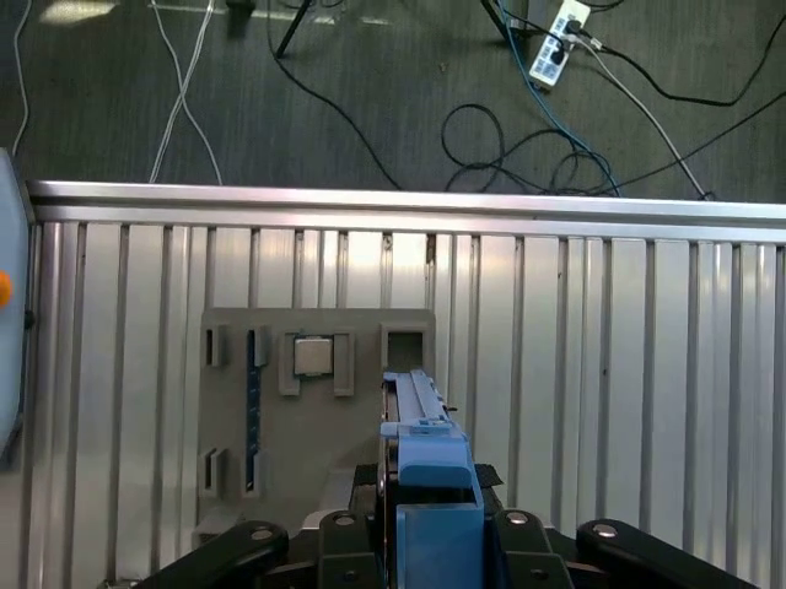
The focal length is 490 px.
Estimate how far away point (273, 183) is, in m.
1.297
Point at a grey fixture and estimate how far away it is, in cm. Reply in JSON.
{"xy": [405, 345], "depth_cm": 41.9}
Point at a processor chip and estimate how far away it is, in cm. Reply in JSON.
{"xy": [313, 356], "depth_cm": 42.2}
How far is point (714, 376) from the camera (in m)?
0.439
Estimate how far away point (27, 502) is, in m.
0.437
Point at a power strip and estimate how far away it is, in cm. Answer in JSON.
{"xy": [552, 44], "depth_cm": 127.5}
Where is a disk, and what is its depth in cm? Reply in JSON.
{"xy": [416, 398], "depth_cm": 19.1}
